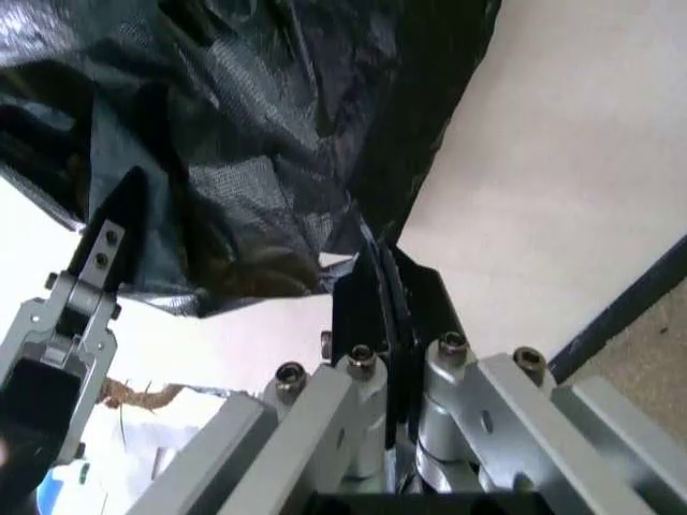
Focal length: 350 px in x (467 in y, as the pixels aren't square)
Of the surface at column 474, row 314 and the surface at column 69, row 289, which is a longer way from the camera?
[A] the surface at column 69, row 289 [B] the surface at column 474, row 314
[B]
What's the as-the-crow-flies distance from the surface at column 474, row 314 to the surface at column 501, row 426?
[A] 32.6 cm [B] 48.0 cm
[B]
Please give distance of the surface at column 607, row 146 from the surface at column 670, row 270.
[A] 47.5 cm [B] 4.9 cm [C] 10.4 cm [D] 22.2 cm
[D]
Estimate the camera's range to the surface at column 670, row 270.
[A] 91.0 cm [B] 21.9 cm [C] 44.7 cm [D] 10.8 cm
[C]
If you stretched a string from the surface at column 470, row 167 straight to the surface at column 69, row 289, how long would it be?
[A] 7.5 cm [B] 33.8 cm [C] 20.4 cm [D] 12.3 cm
[B]
